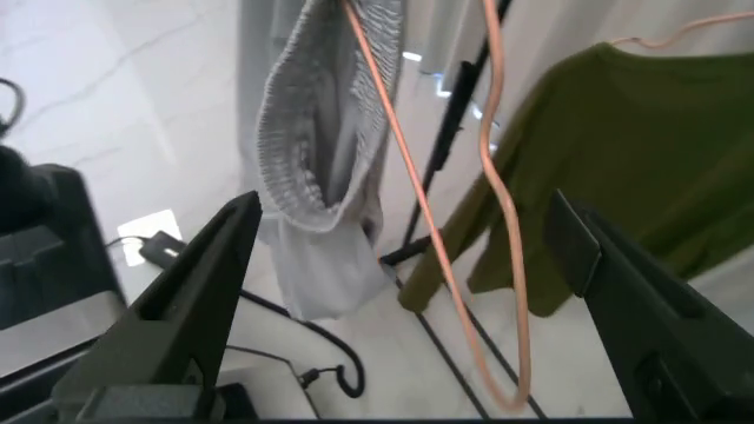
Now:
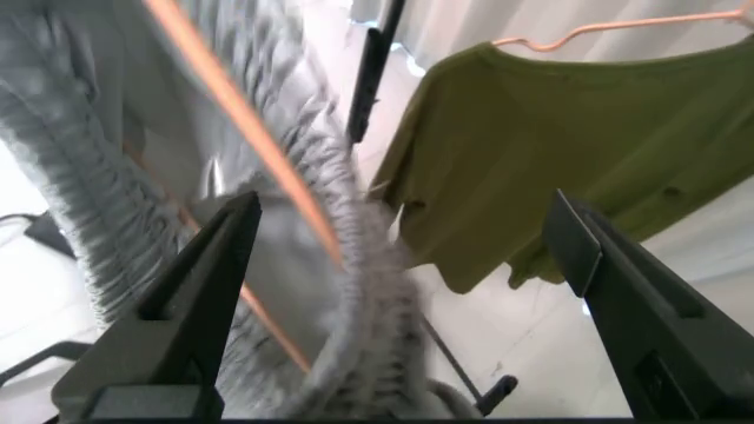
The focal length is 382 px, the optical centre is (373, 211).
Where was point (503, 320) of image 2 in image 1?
[583, 361]
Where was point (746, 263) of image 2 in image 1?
out of view
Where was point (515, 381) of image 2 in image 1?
out of view
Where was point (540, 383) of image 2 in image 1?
out of view
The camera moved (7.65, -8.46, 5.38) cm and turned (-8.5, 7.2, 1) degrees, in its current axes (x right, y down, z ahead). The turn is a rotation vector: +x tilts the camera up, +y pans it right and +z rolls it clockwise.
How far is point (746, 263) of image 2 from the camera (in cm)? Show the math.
Same point in image 1: out of view, so can't triangulate
Depth by eye ≈ 91.4 cm
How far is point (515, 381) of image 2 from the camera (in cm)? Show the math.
Same point in image 1: out of view, so can't triangulate
Depth by eye ≈ 112.8 cm
